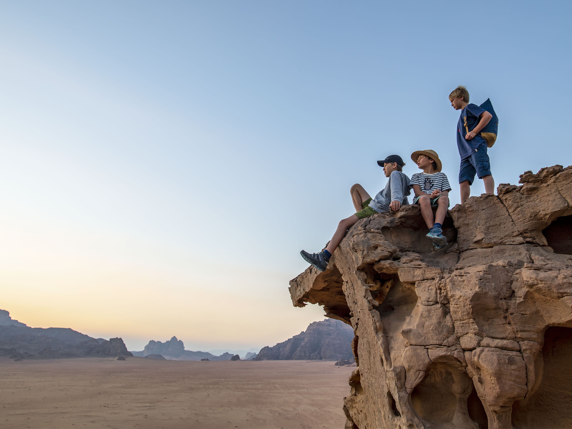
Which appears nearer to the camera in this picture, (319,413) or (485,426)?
(485,426)

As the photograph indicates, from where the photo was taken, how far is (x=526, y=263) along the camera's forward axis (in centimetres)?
406

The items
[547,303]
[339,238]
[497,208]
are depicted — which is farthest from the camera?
[339,238]

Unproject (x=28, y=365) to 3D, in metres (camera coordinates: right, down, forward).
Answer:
(-26.44, 15.54, 36.32)

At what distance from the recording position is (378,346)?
481 cm

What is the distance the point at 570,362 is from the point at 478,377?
3.71 ft

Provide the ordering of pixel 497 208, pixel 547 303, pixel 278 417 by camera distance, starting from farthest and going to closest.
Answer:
pixel 278 417 → pixel 497 208 → pixel 547 303

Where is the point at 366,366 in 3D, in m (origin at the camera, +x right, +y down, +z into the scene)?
(1.21, 2.30, 5.29)

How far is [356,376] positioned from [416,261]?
3.20m

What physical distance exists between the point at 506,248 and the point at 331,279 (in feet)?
10.6

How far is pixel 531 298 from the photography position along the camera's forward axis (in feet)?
13.0

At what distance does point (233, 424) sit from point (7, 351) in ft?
157

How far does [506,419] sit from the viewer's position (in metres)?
3.96

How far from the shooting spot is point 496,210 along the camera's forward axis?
4.70 meters

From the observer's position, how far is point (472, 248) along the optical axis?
479 cm

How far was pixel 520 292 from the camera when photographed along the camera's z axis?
397 centimetres

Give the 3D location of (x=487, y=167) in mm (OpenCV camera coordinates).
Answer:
(2860, -661, 4956)

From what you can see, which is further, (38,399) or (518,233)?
(38,399)

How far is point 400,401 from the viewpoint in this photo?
424 centimetres

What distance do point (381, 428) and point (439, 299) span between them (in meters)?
1.92

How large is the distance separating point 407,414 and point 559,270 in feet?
7.74

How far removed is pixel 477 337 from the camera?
407cm
